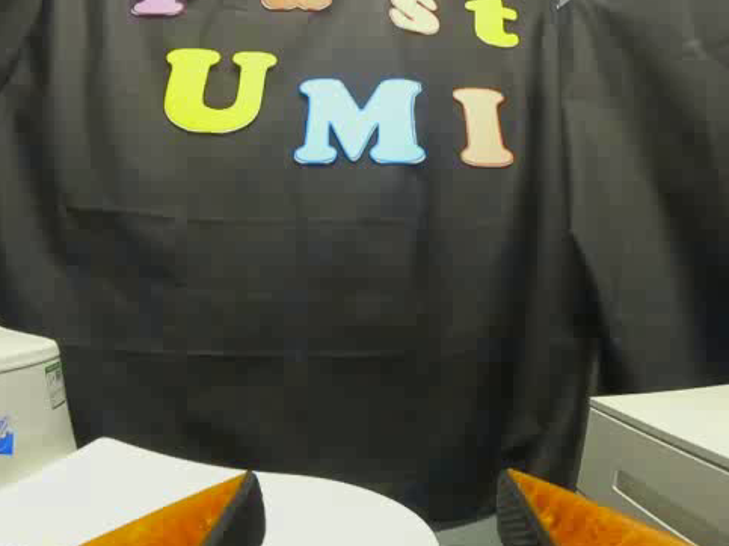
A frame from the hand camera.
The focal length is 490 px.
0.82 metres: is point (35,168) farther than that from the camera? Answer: Yes
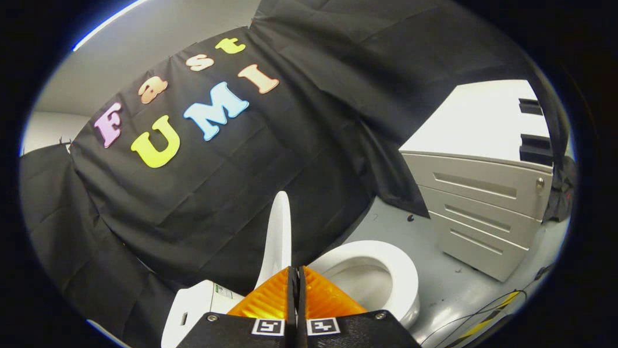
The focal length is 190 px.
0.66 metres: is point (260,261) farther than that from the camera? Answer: Yes
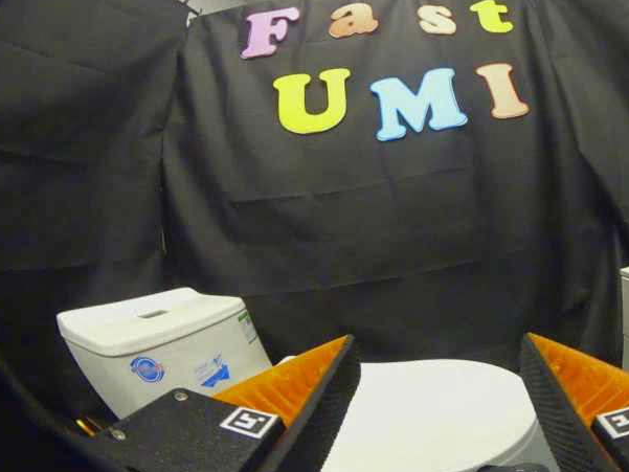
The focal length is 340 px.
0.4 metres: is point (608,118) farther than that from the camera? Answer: Yes
